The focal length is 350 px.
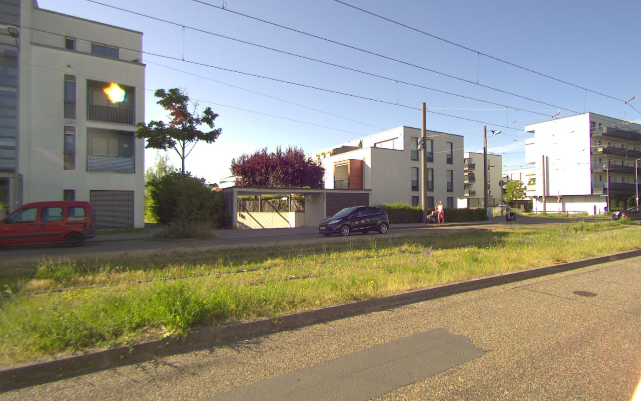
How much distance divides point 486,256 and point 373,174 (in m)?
24.7

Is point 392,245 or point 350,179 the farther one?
point 350,179

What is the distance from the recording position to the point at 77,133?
2039 cm

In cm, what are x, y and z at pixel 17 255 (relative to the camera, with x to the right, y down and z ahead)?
(-802, 139, 953)

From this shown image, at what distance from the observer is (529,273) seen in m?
6.88

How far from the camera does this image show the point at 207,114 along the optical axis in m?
16.4

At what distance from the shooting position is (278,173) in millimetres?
32683

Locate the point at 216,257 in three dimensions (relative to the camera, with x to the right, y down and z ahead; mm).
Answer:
(-2743, 1429, 9411)

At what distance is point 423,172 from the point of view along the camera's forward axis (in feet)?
99.4

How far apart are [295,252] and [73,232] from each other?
9.72m

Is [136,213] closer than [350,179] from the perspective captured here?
Yes

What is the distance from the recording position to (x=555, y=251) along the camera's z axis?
8.52 meters

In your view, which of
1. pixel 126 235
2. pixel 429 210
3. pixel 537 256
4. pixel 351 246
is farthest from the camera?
pixel 429 210

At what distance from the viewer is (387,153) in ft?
111

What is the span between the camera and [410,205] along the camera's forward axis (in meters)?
29.9

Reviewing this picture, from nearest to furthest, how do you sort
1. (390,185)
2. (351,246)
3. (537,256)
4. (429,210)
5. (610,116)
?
(537,256)
(351,246)
(429,210)
(390,185)
(610,116)

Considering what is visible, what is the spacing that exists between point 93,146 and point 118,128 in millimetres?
1770

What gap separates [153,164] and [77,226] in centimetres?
4600

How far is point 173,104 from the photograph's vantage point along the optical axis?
15.5 m

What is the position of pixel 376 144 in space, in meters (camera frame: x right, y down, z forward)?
(5.20, -4.97, 32.95)

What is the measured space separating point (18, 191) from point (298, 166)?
66.0 ft

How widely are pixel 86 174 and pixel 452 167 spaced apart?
110ft

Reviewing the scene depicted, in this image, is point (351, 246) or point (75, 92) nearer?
point (351, 246)
